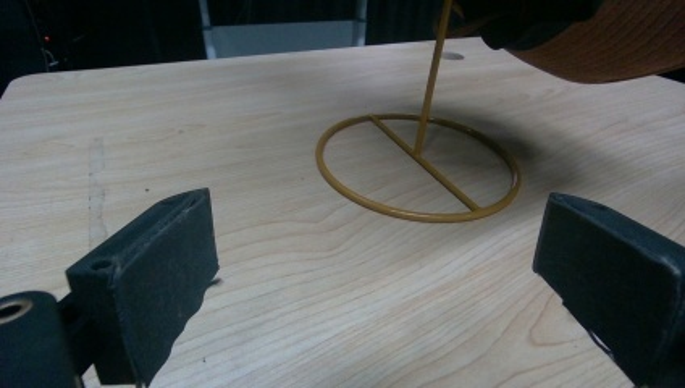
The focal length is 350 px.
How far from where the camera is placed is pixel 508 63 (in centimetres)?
52.9

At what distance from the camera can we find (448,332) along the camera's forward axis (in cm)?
16.2

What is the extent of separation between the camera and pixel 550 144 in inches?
12.64

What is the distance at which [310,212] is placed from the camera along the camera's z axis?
227mm

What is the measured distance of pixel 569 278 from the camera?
0.082 metres

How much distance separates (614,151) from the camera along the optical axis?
0.318 meters

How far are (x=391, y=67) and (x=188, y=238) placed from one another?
45.6cm

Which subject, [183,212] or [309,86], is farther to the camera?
[309,86]

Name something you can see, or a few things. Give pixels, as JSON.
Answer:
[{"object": "yellow wire stand", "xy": [419, 165]}]

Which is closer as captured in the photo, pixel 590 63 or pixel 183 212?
pixel 183 212

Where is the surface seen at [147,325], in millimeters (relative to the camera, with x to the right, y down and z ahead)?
(-37, 25, 66)

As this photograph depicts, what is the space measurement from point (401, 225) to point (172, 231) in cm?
16.4

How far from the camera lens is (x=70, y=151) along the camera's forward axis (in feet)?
0.896

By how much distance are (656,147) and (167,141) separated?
0.445 metres

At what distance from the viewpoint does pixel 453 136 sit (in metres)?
0.325

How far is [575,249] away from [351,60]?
47.0 cm

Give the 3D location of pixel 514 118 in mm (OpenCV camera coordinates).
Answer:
(179, -79, 364)

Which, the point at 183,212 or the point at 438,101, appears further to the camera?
the point at 438,101
